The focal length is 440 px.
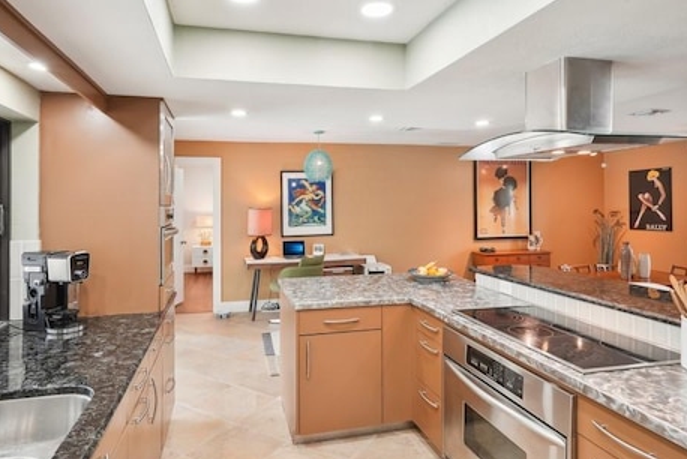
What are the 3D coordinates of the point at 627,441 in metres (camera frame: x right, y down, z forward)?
(0.87, 0.64, 1.41)

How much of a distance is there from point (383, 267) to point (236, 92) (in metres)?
3.67

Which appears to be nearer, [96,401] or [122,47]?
[96,401]

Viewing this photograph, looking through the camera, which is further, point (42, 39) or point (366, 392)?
point (366, 392)

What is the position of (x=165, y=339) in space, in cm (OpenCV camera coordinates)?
(-111, 68, 275)

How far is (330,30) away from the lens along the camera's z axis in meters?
2.39

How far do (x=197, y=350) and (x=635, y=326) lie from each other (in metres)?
3.76

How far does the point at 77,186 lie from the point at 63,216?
7.5 inches

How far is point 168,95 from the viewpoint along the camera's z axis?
2673 millimetres

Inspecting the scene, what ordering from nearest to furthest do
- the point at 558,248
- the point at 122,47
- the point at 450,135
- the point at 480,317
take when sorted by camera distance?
1. the point at 122,47
2. the point at 480,317
3. the point at 450,135
4. the point at 558,248

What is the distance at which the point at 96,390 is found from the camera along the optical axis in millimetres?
1533

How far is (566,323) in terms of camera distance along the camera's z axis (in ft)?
7.52

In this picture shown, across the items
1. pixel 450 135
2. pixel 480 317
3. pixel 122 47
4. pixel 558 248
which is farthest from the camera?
pixel 558 248

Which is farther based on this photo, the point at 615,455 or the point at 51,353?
the point at 51,353

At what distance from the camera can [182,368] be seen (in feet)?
13.0

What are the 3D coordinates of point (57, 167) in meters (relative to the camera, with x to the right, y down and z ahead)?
(-1.69, -0.37, 2.50)

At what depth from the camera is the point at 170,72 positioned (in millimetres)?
2178

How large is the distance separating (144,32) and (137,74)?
608 mm

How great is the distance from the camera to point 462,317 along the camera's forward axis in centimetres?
233

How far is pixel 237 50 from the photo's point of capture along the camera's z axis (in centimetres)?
237

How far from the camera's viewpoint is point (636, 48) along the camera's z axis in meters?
2.01

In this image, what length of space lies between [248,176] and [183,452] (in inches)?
152

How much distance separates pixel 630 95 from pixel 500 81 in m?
1.20
